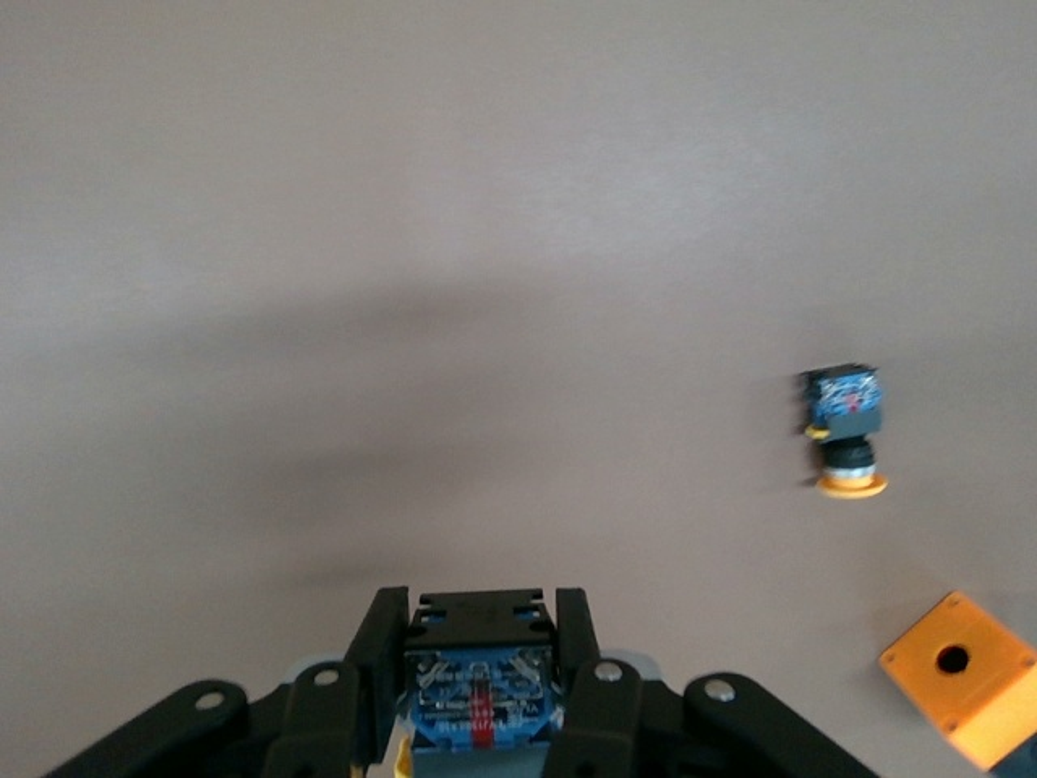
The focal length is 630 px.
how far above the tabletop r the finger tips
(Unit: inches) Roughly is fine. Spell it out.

nine inches

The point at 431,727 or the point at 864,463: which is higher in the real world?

the point at 431,727

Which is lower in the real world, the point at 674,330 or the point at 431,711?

the point at 674,330

